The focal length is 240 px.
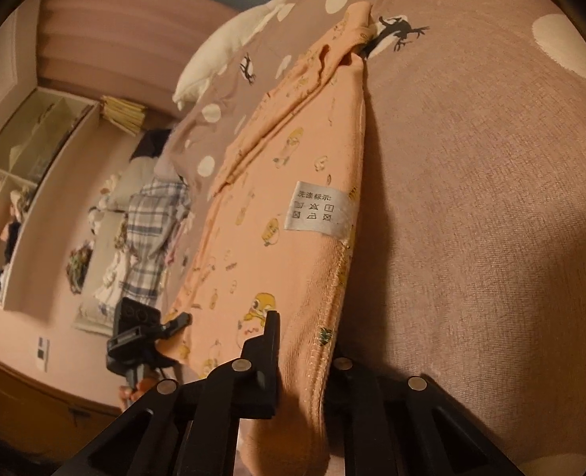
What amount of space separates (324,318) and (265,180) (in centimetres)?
17.9

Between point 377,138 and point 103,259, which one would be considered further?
point 103,259

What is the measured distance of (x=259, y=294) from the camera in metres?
0.158

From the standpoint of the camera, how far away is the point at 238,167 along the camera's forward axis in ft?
1.120

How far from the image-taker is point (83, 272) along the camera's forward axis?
1002mm

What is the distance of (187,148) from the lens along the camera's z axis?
75.7 cm

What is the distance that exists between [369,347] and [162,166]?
4.167 feet

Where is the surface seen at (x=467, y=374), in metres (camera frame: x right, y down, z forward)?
(0.048, 0.036, 0.047)

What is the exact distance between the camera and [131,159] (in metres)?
1.357

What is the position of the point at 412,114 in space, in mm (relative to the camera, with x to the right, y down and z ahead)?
(57, -60, 97)

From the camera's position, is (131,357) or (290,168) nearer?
(290,168)

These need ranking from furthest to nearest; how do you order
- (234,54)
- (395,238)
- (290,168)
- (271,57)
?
1. (234,54)
2. (271,57)
3. (290,168)
4. (395,238)

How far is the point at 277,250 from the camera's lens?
0.159 meters

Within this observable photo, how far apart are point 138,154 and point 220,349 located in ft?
5.475

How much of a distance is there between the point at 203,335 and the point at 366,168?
20.9 cm

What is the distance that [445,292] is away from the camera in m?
0.063

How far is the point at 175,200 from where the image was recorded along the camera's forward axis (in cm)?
107.1

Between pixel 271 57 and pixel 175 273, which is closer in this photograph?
pixel 271 57

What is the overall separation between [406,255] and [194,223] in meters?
0.620

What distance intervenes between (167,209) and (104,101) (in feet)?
3.747

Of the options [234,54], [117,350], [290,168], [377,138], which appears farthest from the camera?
[234,54]

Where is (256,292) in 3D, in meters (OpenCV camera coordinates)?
(-0.025, 0.037, 0.163)

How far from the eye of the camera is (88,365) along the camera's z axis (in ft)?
3.035
